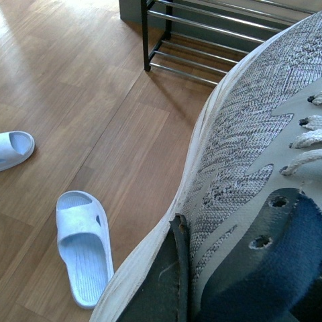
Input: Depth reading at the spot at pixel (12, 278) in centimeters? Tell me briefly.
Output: Depth: 55.4 cm.
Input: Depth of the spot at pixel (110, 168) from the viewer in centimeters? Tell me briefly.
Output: About 67.7 cm.
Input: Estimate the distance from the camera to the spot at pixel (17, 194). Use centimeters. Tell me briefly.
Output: It's about 64.4 cm away.
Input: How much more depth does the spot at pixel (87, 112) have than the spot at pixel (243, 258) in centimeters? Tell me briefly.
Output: 70.8 cm, approximately.
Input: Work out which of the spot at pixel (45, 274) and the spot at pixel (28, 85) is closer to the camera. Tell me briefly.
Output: The spot at pixel (45, 274) is closer to the camera.
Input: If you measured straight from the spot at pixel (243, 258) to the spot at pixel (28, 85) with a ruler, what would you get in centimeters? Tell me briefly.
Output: That's roughly 91.9 cm.
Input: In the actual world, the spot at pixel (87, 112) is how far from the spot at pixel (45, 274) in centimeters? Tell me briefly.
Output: My estimate is 43.5 cm.
